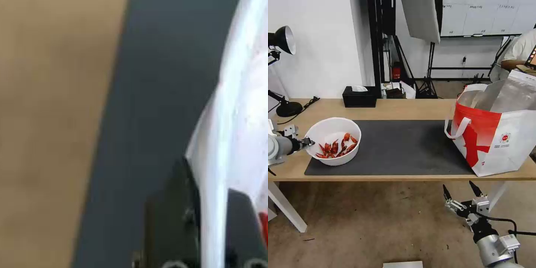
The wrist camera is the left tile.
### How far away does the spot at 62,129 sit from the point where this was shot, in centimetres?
Depth: 25.7 cm.

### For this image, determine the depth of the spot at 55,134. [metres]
About 0.254 m.

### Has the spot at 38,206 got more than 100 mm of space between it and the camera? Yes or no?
Yes

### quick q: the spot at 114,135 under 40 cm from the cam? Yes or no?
Yes

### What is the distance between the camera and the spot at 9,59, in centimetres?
Approximately 27.0 cm.

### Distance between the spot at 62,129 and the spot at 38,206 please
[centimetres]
That's roughly 4.6 cm.

